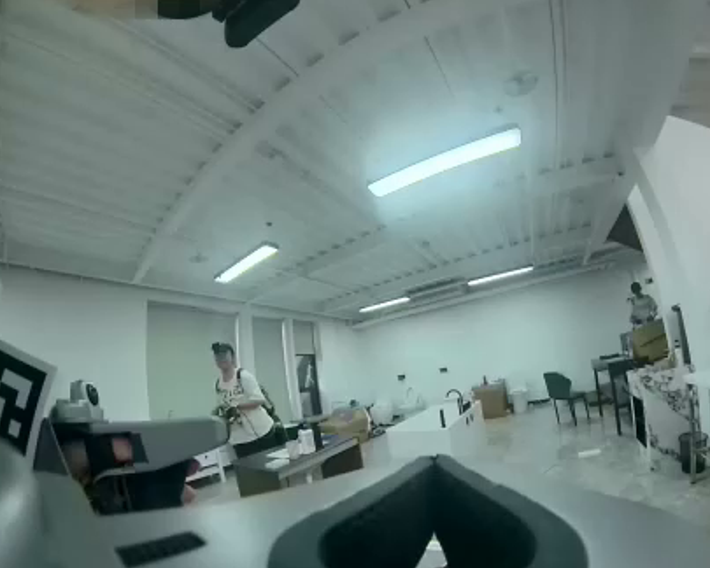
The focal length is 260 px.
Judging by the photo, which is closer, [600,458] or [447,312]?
[600,458]

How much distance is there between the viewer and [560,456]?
1640 mm

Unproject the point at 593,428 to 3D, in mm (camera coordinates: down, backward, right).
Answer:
(1645, -1930, 2696)

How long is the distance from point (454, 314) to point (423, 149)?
3.566 m

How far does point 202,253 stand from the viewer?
3.207 meters

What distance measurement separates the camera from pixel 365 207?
2775 millimetres

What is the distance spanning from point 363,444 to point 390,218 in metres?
3.562

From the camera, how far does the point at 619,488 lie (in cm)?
84.1

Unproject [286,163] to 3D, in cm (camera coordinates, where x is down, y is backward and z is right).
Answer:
(-94.8, -212.8, -56.5)

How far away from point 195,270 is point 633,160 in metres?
4.966

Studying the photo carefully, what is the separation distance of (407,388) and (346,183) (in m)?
4.028

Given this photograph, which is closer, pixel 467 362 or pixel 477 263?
pixel 477 263

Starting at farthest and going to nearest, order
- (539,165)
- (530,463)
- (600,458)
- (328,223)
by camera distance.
(328,223), (539,165), (530,463), (600,458)

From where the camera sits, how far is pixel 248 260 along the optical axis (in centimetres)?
286.3

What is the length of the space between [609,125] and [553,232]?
2076 mm

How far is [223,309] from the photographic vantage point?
4379mm

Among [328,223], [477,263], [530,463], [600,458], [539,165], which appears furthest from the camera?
[477,263]

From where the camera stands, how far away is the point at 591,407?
2635mm

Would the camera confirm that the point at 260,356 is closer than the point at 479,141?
No

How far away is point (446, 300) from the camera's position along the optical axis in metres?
4.792

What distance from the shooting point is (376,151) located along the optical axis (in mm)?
2060

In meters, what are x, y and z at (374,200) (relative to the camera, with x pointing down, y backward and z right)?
(-0.837, -2.674, 0.171)

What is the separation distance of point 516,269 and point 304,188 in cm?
340.4
